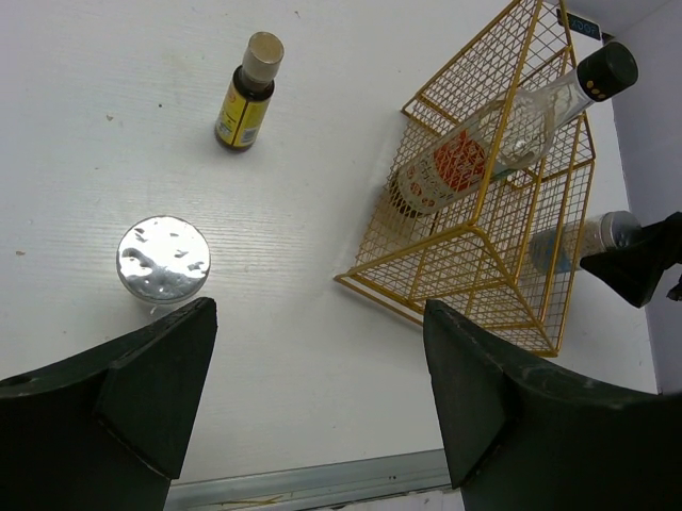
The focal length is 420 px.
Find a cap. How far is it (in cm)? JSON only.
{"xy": [607, 71], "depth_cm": 26.0}
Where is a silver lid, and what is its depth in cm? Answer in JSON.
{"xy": [162, 256], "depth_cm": 26.8}
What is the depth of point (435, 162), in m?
0.393
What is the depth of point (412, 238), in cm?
51.7
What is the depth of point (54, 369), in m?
0.083
